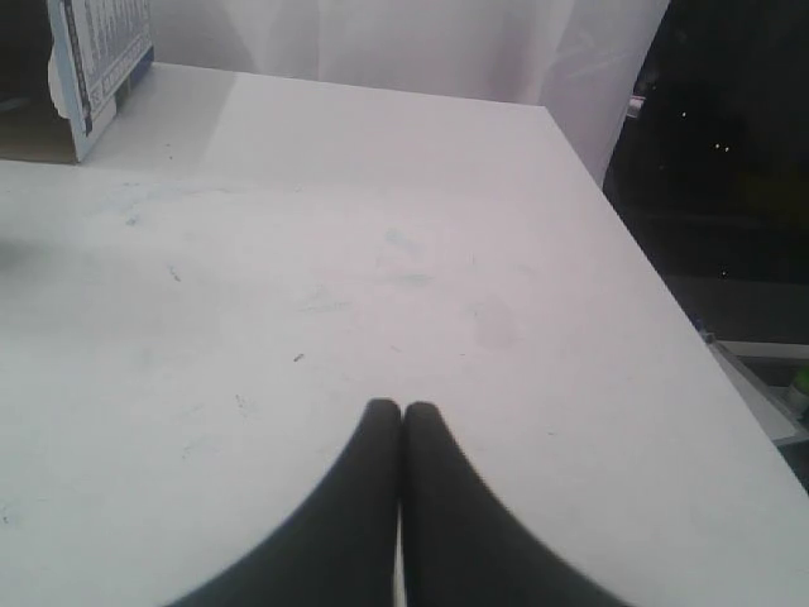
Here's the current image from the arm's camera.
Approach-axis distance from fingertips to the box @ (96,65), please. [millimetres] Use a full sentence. Moving straight along its axis, the tool tip reaches the level of the box @ (96,65) after 364 mm.
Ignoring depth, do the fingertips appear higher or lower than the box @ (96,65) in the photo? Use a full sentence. In the photo, the fingertips appear lower than the box @ (96,65).
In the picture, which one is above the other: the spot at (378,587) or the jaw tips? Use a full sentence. The jaw tips appear above the spot at (378,587) in the picture.
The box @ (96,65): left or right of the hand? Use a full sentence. The side of the gripper that the box @ (96,65) is on is the left.
